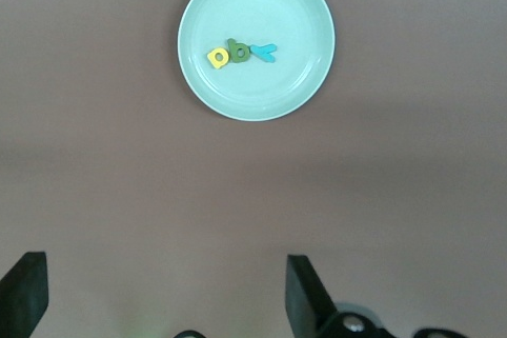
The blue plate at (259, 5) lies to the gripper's right.
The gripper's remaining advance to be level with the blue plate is 378 mm.
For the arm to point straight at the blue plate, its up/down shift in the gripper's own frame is 158 mm up.
